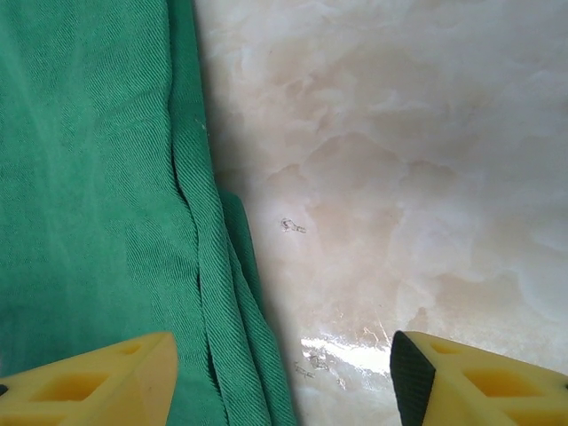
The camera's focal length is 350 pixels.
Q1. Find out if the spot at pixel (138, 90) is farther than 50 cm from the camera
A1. nope

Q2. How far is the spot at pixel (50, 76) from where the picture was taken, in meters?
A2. approximately 0.218 m

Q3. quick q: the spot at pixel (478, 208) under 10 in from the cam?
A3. yep

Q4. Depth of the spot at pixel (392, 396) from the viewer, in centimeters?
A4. approximately 16.2 cm

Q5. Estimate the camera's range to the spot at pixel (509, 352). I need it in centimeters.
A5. approximately 13.9 cm

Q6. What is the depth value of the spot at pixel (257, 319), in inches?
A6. approximately 6.8 in

